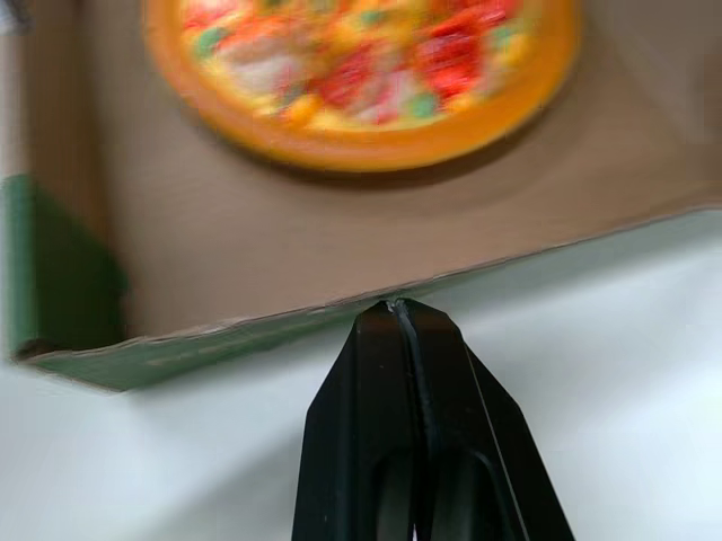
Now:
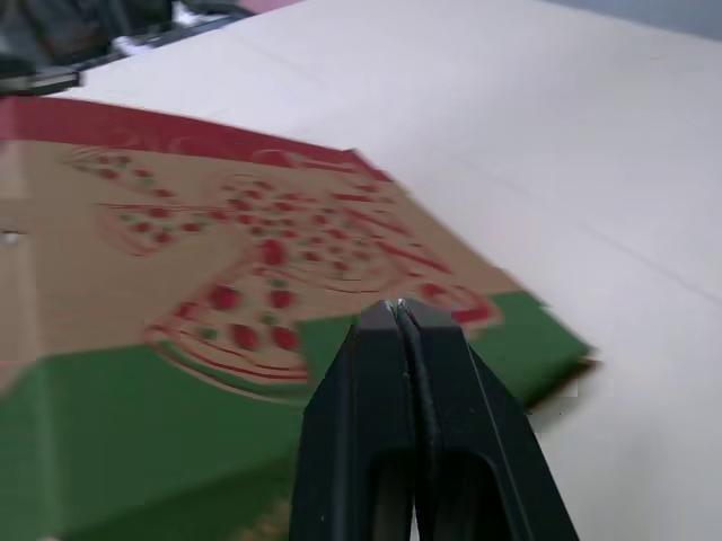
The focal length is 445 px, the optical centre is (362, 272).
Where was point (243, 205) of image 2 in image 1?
out of view
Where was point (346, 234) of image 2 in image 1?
out of view
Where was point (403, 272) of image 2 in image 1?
out of view
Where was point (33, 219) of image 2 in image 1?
out of view
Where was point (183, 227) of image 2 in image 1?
out of view
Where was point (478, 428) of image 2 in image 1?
on the gripper
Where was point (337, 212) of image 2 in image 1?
out of view
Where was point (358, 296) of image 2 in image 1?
out of view
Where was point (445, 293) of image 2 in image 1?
out of view
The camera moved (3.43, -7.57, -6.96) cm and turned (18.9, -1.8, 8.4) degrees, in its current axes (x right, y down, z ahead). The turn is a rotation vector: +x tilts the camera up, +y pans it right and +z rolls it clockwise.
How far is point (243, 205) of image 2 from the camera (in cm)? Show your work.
Match in image 1: out of view, so can't triangulate
Depth by eye ≈ 19.4 cm
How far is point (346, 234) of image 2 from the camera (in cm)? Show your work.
Match in image 1: out of view, so can't triangulate
Depth by eye ≈ 20.8 cm
